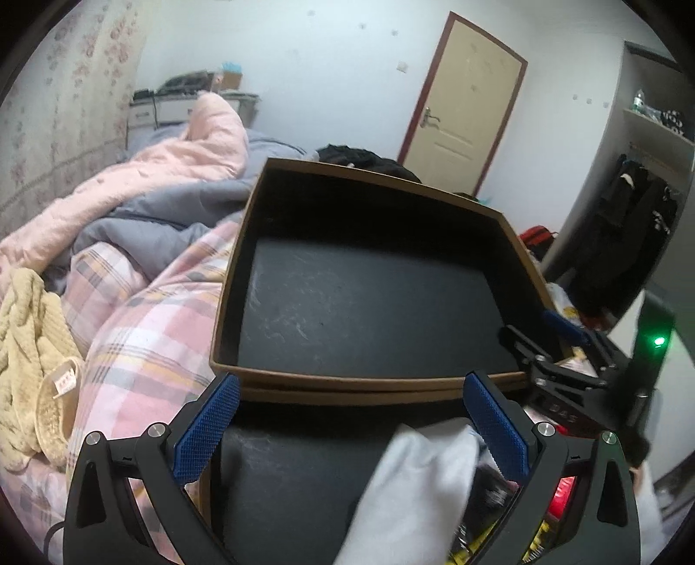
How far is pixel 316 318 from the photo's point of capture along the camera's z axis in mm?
236

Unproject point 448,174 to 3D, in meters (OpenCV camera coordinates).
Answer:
(0.954, -1.156, 2.290)

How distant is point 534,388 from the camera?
0.141 metres

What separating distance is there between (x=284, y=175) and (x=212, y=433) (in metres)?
0.252

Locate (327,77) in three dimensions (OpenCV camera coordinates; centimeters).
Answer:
(-17.0, -163.9, 153.8)

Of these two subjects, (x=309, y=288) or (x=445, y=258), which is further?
(x=445, y=258)

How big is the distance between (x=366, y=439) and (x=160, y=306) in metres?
0.189

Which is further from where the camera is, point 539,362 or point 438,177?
point 438,177

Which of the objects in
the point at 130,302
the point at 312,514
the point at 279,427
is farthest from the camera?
the point at 130,302

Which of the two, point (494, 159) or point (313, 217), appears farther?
point (494, 159)

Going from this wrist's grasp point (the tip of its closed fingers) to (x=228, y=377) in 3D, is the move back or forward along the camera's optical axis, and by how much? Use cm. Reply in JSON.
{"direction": "back", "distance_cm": 3.2}

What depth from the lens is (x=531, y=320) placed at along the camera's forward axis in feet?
0.863

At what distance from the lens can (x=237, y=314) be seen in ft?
0.619

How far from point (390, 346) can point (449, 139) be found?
2470 mm

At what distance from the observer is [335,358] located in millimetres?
215

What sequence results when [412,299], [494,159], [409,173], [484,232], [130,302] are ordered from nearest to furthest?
[130,302]
[412,299]
[484,232]
[409,173]
[494,159]

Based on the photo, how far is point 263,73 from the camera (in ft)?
4.626

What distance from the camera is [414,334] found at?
0.255 meters

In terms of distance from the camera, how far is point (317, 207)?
0.291 metres

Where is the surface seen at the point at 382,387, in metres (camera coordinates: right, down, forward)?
(0.018, 0.053, 0.142)

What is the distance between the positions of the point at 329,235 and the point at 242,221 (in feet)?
0.446

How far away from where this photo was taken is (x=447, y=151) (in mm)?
2116

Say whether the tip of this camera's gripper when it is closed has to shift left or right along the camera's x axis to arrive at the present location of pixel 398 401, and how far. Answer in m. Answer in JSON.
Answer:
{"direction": "right", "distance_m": 0.032}

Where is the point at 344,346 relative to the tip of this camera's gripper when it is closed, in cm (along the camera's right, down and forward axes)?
(-0.5, 1.1, 9.5)

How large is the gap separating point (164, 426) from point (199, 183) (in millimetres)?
364

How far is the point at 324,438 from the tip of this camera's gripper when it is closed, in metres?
0.066

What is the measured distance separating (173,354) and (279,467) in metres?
0.103
